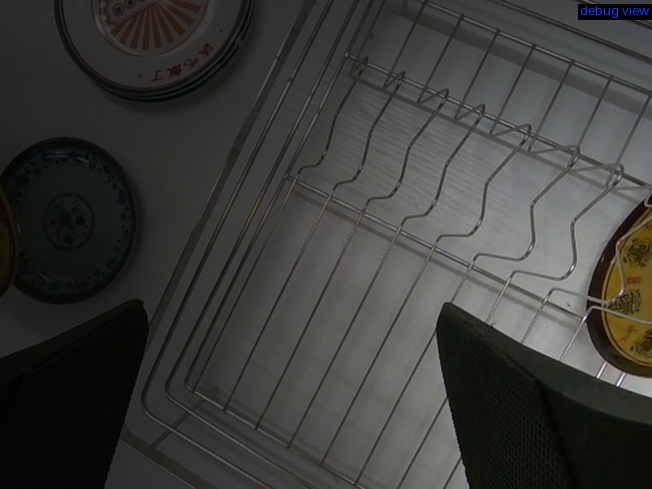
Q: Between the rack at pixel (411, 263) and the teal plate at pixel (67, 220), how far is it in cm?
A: 31.5 centimetres
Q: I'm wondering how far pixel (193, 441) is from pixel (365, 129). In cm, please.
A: 30.7 centimetres
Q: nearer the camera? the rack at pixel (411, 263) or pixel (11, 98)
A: the rack at pixel (411, 263)
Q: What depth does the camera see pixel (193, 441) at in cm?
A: 42.2 centimetres
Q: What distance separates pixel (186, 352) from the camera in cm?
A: 42.7 centimetres
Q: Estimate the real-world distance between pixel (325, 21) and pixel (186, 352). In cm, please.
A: 31.1 centimetres
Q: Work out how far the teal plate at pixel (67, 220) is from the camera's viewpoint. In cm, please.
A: 44.6 centimetres
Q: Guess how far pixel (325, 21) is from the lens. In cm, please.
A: 42.2 centimetres
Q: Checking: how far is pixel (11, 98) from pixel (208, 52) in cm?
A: 21.1 centimetres
